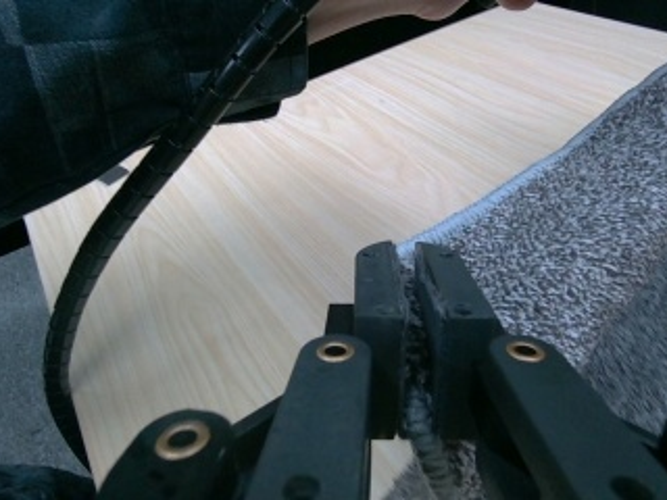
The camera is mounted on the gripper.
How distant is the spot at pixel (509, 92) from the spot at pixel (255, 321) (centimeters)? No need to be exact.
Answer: 31 centimeters
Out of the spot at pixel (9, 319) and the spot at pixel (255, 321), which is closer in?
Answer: the spot at pixel (255, 321)
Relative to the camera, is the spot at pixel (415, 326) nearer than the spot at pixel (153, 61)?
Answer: yes
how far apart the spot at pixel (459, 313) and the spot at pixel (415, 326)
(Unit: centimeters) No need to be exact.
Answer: 2 centimeters
